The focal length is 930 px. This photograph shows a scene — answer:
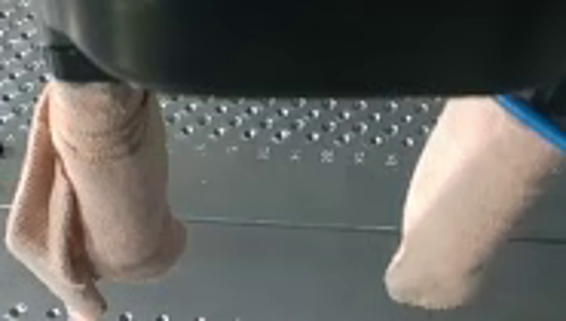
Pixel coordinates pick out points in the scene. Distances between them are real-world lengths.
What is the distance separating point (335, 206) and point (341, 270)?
4.6 cm

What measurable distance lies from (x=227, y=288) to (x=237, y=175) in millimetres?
82

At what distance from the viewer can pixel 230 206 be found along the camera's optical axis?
1.809 ft

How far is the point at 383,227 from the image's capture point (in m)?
0.546

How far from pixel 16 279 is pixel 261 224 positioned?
0.143m

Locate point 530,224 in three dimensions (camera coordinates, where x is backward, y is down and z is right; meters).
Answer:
(-0.554, 0.038, 0.145)

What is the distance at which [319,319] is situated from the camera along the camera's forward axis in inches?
19.85

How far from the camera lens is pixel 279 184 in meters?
0.563

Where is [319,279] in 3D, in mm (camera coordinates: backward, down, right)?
(-521, 67, 21)

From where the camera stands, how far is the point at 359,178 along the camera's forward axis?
57.0cm

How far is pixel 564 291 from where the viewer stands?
52.4cm

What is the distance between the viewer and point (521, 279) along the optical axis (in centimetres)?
52.7

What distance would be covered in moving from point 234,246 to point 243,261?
0.038 feet

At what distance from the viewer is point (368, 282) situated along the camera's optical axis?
52.1 centimetres

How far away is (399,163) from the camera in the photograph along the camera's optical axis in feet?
1.901

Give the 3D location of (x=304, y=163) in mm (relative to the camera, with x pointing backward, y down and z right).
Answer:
(-576, 2, 13)

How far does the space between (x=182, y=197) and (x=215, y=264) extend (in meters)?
0.053
